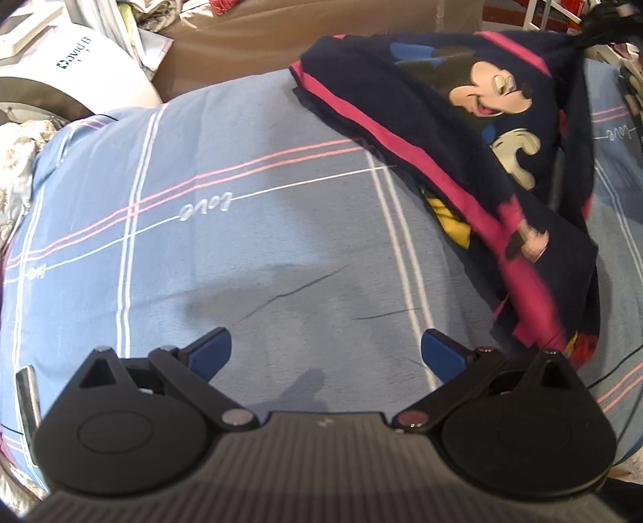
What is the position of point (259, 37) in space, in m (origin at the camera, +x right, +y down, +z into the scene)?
(-0.228, -0.782, 0.803)

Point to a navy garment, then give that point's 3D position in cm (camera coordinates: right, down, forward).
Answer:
(461,133), at (12.7, -12.1, 24.0)

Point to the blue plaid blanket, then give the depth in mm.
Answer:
[240, 241], 298 mm

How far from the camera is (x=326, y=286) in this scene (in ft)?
0.90

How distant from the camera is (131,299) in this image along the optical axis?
29.0 centimetres

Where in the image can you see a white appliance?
(60, 72)

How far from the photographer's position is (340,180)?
31.0 centimetres

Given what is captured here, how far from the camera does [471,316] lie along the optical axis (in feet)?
0.81

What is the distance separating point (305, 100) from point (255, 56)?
2.551ft

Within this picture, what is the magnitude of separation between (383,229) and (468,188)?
0.300ft

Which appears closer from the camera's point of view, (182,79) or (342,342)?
(342,342)

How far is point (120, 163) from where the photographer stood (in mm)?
365

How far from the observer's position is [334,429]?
59mm

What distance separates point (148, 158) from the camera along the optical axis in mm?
357

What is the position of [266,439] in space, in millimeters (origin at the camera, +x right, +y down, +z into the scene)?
(-12, 37, 55)

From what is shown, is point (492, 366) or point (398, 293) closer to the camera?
point (492, 366)

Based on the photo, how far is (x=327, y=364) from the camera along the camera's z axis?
9.83 inches

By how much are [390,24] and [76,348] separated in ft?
4.05

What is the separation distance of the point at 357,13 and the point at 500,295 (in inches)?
40.33
